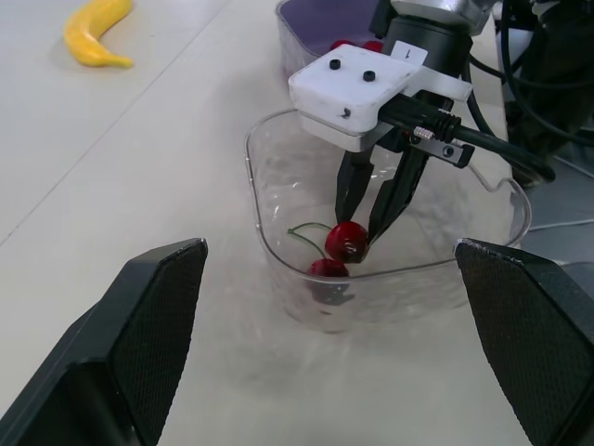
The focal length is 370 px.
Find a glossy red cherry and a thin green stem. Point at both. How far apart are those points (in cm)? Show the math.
Glossy red cherry: at (345, 246), depth ≈ 24.6 cm
Thin green stem: at (291, 232), depth ≈ 28.1 cm
Offset in the image plane ≈ 3.8 cm
Depth offset = 28.1 − 24.6 = 3.5 cm
Total distance = √(offset in the image plane² + depth offset²) = √(3.8² + 3.5²) = 5.2 cm
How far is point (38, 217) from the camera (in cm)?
29.3
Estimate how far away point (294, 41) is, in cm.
32.5
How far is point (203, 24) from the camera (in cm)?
49.7
